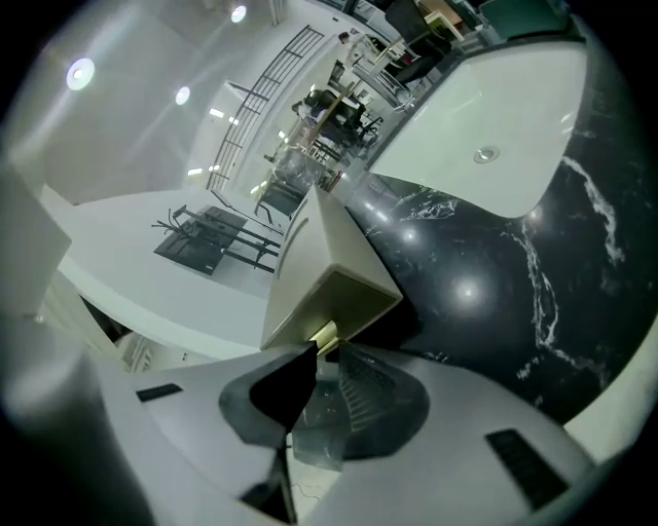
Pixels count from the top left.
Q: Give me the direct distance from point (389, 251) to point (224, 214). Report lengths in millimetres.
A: about 2347 mm
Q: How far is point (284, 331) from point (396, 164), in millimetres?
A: about 254 mm
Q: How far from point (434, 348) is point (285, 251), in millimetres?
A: about 194 mm
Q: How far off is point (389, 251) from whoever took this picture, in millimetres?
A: about 141 mm
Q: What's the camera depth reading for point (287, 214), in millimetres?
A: about 2666 mm
